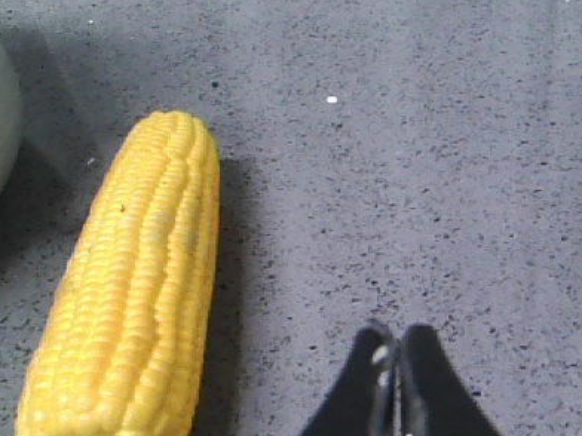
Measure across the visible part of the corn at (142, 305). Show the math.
True span ≈ 4.7 cm
Endpoints: (59, 286), (207, 321)
Span in the image = √((207 - 59)² + (321 - 286)²) = 152 px
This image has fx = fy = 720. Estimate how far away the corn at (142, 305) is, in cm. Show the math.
Distance from the camera = focal length × true span / span in the image = 720 × 4.7 / 152 = 22.3 cm
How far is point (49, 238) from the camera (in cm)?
31.3
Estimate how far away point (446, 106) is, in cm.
37.1
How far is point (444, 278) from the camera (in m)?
0.285
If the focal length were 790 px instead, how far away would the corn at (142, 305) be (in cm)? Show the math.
Distance from the camera = focal length × true span / span in the image = 790 × 4.7 / 152 = 24.4 cm
